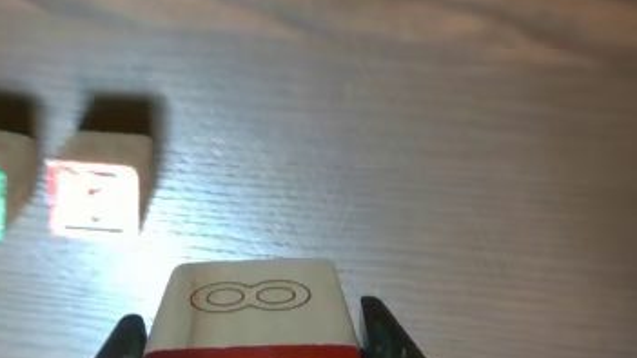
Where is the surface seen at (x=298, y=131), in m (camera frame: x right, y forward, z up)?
(-0.008, 0.221, 0.018)

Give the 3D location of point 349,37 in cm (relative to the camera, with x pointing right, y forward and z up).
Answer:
(1.0, 20.9, 5.0)

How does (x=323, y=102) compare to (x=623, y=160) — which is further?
(x=623, y=160)

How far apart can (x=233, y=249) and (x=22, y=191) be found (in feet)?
0.277

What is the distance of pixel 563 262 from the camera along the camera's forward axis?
0.255 m

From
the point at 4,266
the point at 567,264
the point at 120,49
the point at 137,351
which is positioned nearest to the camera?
the point at 137,351

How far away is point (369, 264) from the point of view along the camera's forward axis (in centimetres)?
24.7

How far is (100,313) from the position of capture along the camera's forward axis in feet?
0.804

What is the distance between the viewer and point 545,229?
0.248 meters

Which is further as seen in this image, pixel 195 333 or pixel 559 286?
pixel 559 286

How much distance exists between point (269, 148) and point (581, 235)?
129 mm

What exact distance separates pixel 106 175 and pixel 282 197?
7.1cm

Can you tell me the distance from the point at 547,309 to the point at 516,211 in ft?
0.162

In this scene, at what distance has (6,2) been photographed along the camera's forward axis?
19.1 cm

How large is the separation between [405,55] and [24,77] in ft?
0.455

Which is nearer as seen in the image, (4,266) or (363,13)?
(363,13)

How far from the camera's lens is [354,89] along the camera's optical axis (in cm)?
21.7

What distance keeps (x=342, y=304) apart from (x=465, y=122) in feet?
0.491

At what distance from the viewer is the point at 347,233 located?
0.789ft

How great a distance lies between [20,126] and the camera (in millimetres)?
209

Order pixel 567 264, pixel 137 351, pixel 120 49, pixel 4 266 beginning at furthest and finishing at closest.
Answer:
pixel 567 264, pixel 4 266, pixel 120 49, pixel 137 351

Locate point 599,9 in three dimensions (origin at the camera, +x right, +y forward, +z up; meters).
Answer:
(0.096, 0.215, 0.059)

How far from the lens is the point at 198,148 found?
22.0 cm
